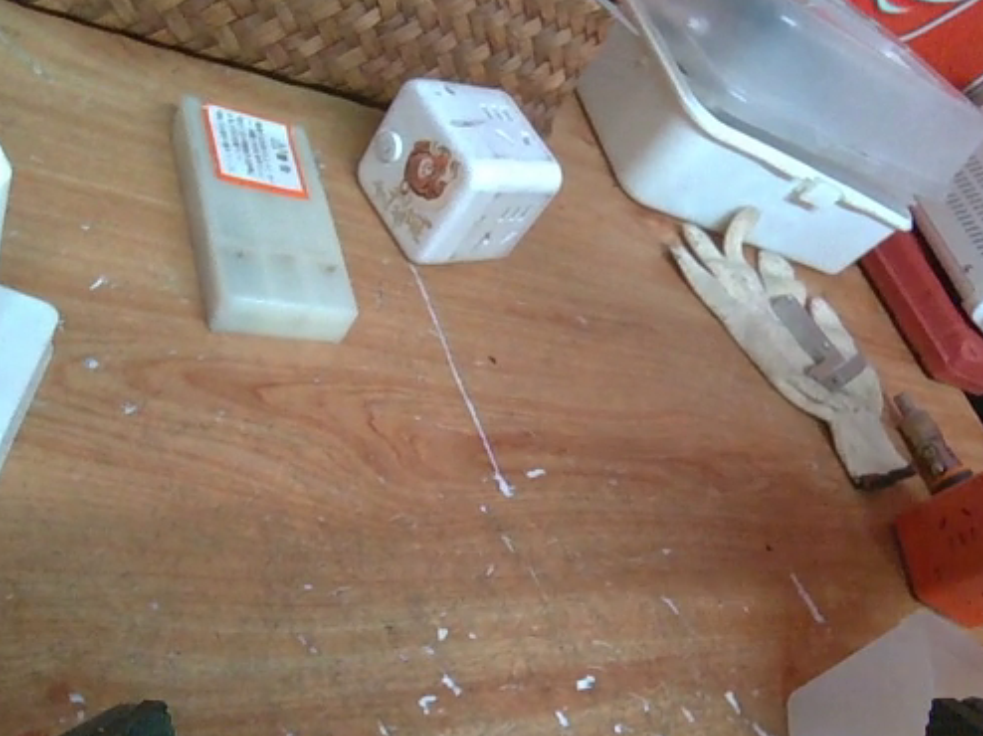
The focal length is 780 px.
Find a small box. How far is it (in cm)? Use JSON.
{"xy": [458, 176], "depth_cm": 30.0}
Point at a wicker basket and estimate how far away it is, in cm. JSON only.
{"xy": [349, 36], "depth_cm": 33.0}
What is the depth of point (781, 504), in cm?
40.7
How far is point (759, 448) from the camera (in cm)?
42.4
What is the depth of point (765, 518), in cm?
39.1
